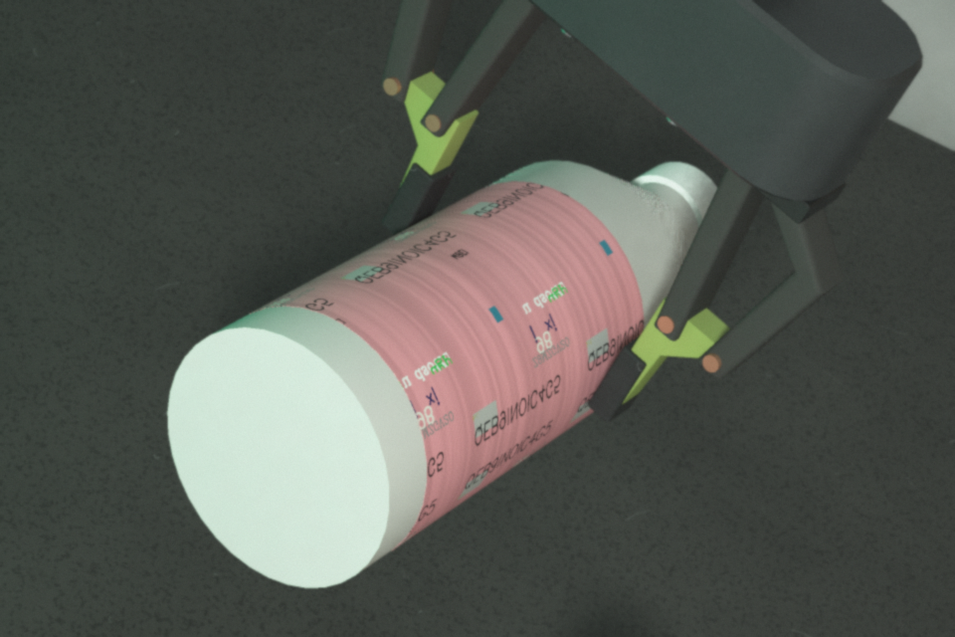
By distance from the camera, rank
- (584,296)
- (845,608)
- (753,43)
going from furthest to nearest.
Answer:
(845,608)
(584,296)
(753,43)

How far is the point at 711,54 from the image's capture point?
2.032 feet

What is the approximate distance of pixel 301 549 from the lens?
643mm

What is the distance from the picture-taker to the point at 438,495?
642mm

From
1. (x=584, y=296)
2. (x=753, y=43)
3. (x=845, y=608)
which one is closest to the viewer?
(x=753, y=43)

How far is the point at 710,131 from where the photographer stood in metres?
0.63

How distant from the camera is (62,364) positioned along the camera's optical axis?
0.83 m

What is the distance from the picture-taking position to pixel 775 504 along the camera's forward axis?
0.90 m

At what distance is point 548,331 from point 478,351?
28 mm

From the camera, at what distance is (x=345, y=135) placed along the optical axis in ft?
3.14

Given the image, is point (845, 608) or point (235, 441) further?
point (845, 608)

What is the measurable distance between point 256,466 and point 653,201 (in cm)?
15.3

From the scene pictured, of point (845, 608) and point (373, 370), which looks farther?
point (845, 608)

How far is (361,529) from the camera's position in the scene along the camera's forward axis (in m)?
0.63

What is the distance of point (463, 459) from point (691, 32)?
11.5cm

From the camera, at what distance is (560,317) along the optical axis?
0.68 meters

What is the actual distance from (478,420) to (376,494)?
38 mm

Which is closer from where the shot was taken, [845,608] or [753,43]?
[753,43]

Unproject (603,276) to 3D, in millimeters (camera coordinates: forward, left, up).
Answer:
(693, -32, 11)

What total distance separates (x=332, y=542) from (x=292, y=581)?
0.02 m

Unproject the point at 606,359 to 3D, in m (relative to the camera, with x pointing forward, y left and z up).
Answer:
(0.694, -0.033, -0.011)

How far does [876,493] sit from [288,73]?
0.26 meters

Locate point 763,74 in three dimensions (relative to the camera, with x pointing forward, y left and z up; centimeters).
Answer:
(61.3, -6.5, 5.6)
